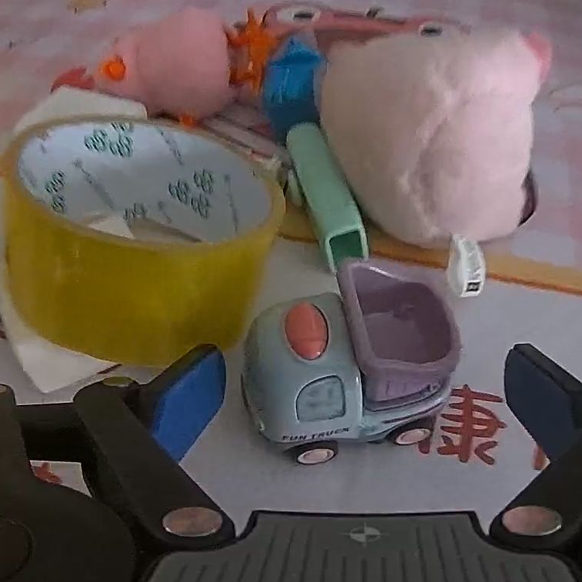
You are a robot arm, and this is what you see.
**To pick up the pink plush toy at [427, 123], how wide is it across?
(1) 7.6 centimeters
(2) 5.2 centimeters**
(1) 7.6 centimeters

